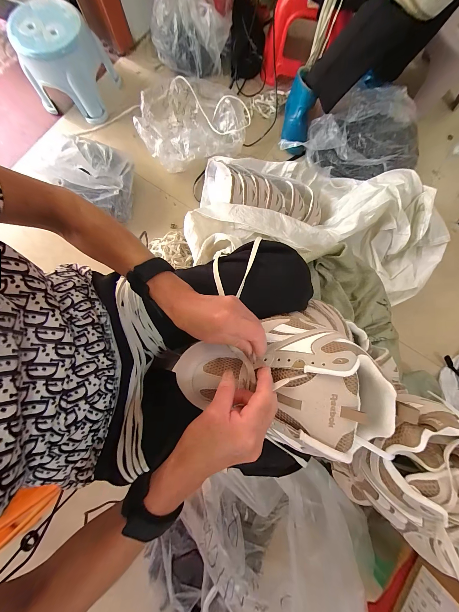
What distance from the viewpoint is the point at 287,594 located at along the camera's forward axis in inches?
19.25

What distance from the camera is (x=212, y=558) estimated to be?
467mm

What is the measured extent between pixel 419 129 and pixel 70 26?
1.261 meters

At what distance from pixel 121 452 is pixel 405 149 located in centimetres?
120.9

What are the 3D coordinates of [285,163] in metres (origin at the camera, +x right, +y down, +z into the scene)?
(0.199, -0.502, 0.764)

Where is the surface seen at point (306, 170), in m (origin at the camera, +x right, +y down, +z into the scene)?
(0.285, -0.496, 0.788)

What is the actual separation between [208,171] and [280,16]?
598mm

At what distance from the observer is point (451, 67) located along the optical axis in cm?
76.6

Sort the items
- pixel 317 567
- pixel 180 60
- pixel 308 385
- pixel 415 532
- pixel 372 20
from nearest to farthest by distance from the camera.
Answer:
pixel 308 385
pixel 415 532
pixel 317 567
pixel 372 20
pixel 180 60

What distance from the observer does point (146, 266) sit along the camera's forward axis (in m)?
0.267

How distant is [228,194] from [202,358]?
73.1 cm

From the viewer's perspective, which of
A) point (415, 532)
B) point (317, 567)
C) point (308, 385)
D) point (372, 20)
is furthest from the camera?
point (372, 20)

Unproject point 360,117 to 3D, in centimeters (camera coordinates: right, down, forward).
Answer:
(46.7, -66.9, 75.6)

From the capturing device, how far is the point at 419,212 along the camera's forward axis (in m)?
0.636

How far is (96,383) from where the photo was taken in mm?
306

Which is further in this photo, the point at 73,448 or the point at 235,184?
the point at 235,184

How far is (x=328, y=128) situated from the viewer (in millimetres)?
773

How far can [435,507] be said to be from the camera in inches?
8.92

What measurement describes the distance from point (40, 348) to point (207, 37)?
1167 mm

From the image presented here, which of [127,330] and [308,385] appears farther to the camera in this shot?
[127,330]

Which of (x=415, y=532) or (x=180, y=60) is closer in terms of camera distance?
(x=415, y=532)

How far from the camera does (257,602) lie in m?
0.439

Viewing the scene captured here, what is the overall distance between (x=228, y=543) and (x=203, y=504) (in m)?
0.092
